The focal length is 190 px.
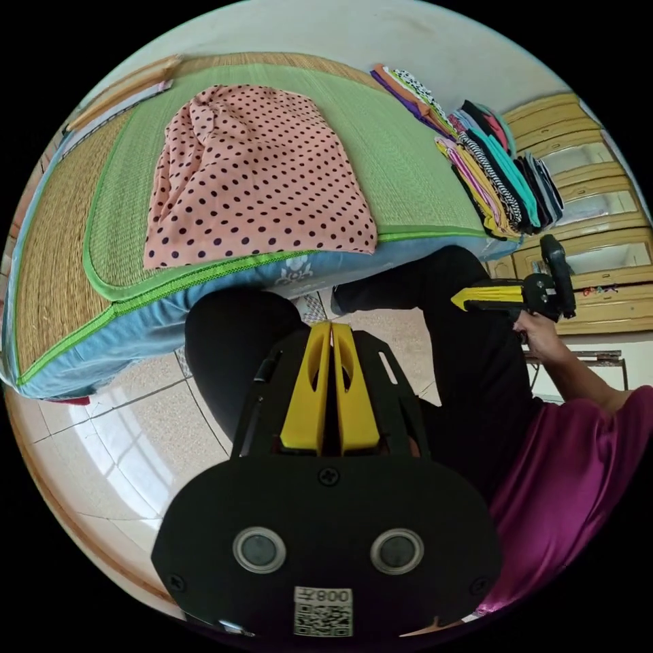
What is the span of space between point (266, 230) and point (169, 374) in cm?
88.5

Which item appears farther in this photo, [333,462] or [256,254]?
[256,254]

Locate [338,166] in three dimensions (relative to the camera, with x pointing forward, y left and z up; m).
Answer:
(0.275, -0.018, 0.302)

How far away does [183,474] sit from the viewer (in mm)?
655

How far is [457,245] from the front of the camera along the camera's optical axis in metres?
0.472

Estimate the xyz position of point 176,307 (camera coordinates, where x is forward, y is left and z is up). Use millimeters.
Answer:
(220, 216, 34)

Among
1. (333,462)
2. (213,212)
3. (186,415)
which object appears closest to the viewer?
(333,462)

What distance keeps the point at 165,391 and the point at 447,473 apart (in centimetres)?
105.2

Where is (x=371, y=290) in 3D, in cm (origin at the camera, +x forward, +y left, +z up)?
(71.4, -16.2, 15.9)

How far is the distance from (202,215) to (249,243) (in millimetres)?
72

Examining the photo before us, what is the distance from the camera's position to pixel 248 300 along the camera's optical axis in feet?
0.792

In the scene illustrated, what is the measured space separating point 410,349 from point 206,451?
1.413 m

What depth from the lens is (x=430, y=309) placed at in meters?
0.464

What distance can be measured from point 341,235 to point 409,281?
1.176ft

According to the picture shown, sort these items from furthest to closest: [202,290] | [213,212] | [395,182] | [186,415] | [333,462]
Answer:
1. [186,415]
2. [395,182]
3. [202,290]
4. [213,212]
5. [333,462]

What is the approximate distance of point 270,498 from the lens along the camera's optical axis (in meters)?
0.040

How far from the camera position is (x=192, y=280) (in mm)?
198

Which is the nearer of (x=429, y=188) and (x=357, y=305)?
(x=429, y=188)

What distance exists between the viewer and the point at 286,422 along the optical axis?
0.066m

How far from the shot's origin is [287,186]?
236 mm

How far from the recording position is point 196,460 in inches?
27.62

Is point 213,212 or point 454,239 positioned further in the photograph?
point 454,239

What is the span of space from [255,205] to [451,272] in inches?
17.95
